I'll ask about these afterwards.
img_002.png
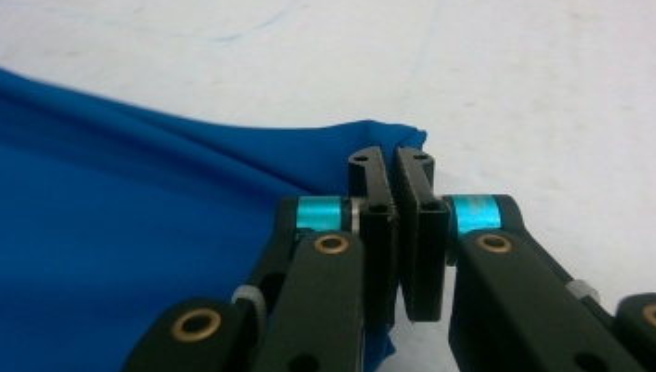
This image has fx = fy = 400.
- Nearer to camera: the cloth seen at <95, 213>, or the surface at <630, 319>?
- the surface at <630, 319>
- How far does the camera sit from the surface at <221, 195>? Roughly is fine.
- 13 centimetres
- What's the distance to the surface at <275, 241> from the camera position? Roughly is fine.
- 8 centimetres
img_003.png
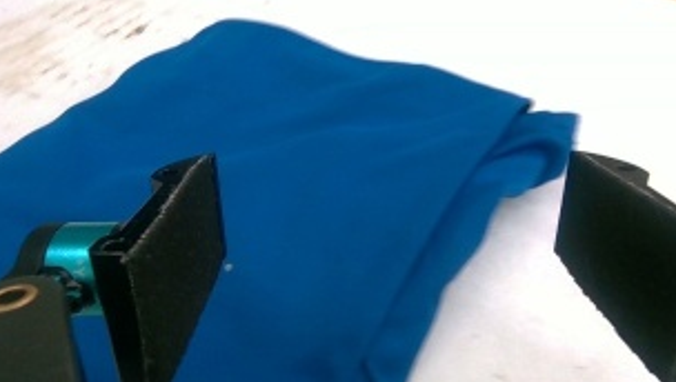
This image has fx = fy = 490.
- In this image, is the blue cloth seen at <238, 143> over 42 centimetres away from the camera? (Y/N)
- N
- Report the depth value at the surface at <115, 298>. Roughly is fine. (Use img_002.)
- 11 centimetres
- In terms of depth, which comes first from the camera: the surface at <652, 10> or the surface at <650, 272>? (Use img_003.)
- the surface at <650, 272>
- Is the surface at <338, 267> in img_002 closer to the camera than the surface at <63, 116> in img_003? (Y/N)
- Y
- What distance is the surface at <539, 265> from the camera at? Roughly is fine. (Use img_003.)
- 18 centimetres
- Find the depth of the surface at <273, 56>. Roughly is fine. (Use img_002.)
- 18 centimetres
